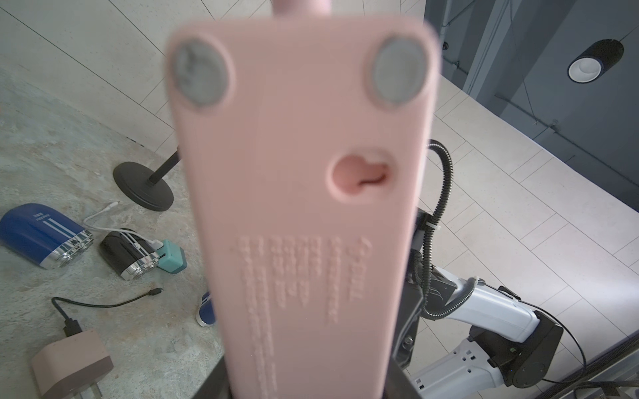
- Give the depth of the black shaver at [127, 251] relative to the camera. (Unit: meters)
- Somewhere near 0.314 meters.
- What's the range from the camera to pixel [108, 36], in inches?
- It's 16.8 inches away.
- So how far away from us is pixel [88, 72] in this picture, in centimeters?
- Close to 44.2 centimeters.
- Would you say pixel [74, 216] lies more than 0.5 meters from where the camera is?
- no
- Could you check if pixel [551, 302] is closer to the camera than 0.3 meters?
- no
